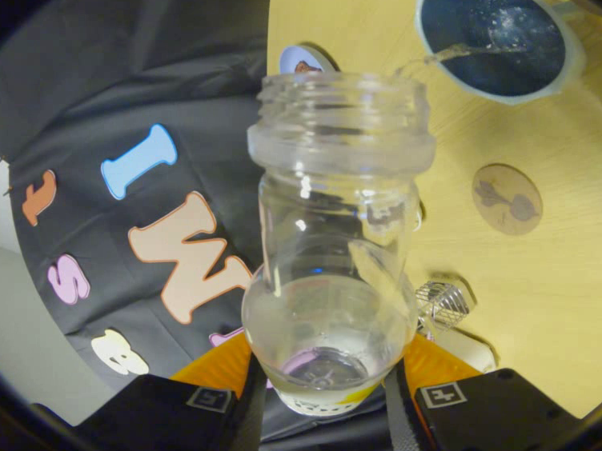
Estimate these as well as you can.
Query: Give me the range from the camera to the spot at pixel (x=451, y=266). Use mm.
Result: 371 millimeters
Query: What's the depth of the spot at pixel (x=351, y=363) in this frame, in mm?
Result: 77 millimeters
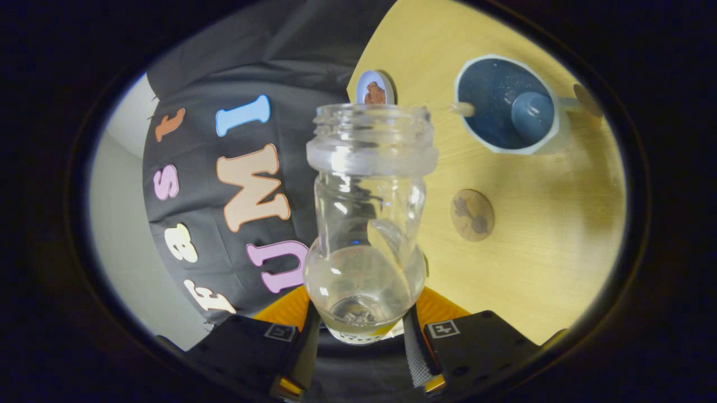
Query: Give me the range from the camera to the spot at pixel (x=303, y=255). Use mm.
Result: 770 millimeters
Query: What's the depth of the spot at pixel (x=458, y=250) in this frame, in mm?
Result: 300 millimeters
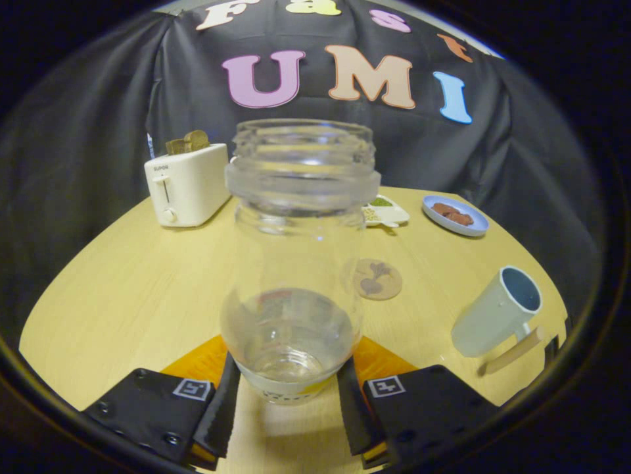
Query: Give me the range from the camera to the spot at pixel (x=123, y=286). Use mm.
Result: 221 millimeters
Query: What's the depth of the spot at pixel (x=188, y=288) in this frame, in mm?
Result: 242 millimeters
